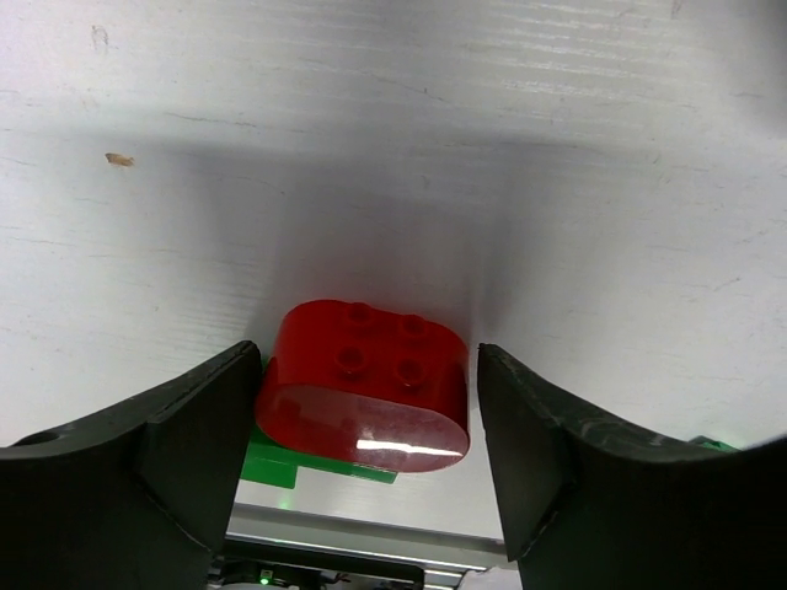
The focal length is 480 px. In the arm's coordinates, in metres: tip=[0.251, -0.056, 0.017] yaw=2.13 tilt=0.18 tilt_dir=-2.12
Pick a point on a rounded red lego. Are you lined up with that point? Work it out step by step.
Rounded red lego: at (364, 386)
Spot straight below the gripper: (367, 353)
Gap right in the image ≈ 0.003 m
Gap up in the image ≈ 0.010 m (measured parallel to the ground, though from here the point appears below the landing spot)
Image right, in the arm's axes = (cos(yaw), sin(yaw)) = (cos(2.13), sin(2.13)) = (-0.531, 0.848)
Image up, in the arm's axes = (-sin(yaw), cos(yaw)) = (-0.848, -0.531)
Move = gap right × image right + gap up × image up = 0.003 × (-0.531, 0.848) + 0.010 × (-0.848, -0.531) = (-0.010, -0.003) m
Target = tip + move = (0.251, -0.056) + (-0.010, -0.003) = (0.241, -0.059) m
Distance to move = √((-0.010)² + (-0.003)²) = 0.010 m
Lined up (within 0.02 m)? 0.010 < 0.02, so yes
